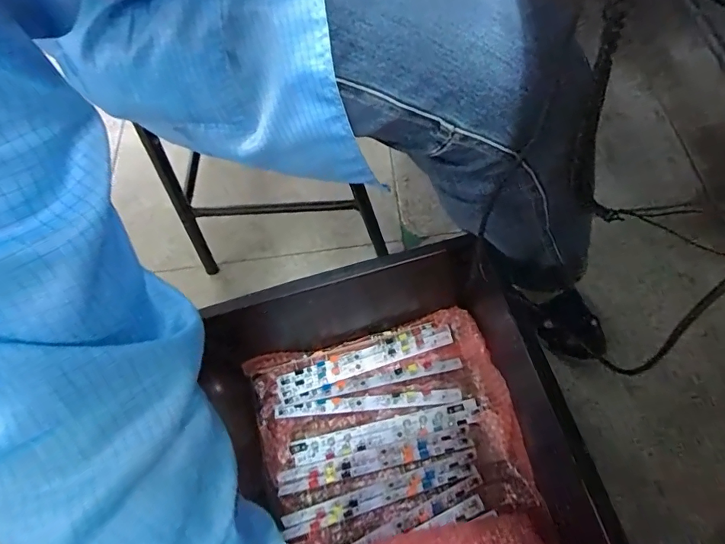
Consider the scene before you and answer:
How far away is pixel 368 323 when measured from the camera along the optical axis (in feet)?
2.48

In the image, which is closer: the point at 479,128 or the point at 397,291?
the point at 479,128

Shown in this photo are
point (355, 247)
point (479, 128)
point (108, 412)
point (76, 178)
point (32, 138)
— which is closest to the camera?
point (32, 138)

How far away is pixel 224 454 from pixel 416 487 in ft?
1.41

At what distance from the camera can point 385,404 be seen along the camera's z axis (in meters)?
0.69

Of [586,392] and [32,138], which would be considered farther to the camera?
[586,392]

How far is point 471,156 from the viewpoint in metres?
0.35

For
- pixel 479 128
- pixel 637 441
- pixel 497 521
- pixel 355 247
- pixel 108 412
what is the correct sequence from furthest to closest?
1. pixel 355 247
2. pixel 637 441
3. pixel 497 521
4. pixel 479 128
5. pixel 108 412

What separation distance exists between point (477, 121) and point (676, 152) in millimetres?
777

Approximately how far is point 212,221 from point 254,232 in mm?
79

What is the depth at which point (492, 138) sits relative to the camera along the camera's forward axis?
330 mm

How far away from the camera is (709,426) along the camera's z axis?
0.65 metres

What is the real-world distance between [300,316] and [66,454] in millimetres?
562

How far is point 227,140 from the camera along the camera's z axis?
401mm

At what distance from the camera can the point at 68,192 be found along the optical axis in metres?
0.18

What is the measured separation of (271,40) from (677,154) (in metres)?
0.88

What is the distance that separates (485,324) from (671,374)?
0.32 metres

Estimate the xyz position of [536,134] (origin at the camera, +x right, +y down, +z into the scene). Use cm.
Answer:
(13.2, -10.3, 32.7)

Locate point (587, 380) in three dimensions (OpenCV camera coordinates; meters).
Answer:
(0.362, 0.175, 0.691)

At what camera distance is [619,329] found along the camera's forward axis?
2.386ft

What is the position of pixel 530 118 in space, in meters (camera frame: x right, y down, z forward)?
(0.124, -0.113, 0.320)

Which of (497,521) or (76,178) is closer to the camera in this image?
(76,178)

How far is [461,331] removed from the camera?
721 millimetres
